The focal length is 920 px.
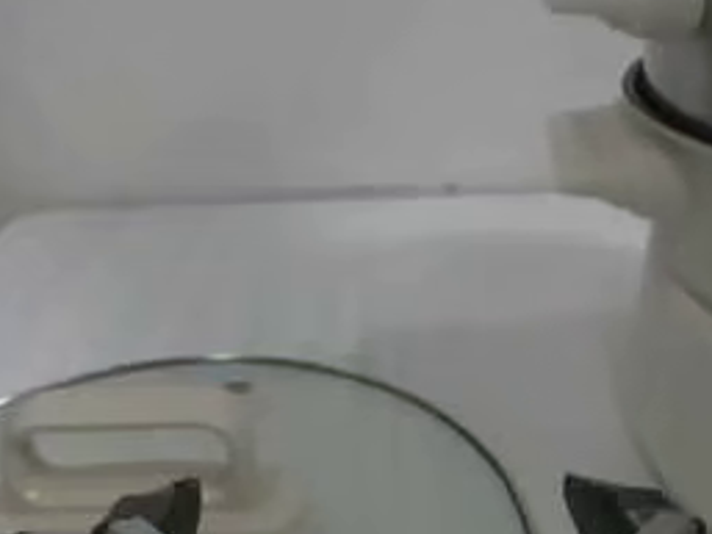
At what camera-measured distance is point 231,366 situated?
18.21 inches

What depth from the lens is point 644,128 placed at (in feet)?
1.017

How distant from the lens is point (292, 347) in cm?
48.9

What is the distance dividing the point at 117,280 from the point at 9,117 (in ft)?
0.650

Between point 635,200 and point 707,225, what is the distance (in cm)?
2.6

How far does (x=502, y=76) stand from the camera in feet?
2.179

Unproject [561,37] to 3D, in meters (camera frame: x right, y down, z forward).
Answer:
(0.143, -0.161, 0.650)

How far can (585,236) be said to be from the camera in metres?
0.610

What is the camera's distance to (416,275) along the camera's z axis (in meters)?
0.569

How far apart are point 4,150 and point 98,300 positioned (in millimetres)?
216

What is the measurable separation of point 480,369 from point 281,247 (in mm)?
210

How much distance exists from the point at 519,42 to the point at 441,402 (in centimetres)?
32.4

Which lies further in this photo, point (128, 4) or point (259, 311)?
point (128, 4)

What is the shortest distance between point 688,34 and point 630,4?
2.0 cm

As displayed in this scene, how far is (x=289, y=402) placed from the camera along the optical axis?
0.428m

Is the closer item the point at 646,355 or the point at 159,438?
the point at 159,438

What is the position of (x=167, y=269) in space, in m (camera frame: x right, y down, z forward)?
(-0.125, 0.002, 0.599)

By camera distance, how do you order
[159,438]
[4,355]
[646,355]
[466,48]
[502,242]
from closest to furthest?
[159,438] → [646,355] → [4,355] → [502,242] → [466,48]

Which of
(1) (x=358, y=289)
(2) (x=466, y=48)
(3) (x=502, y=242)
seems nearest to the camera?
(1) (x=358, y=289)

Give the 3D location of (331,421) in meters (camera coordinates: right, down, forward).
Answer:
(-0.012, 0.070, 0.411)

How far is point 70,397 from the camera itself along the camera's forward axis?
31.8 cm

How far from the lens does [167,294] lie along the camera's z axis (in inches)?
22.14

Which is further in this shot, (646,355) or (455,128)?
(455,128)
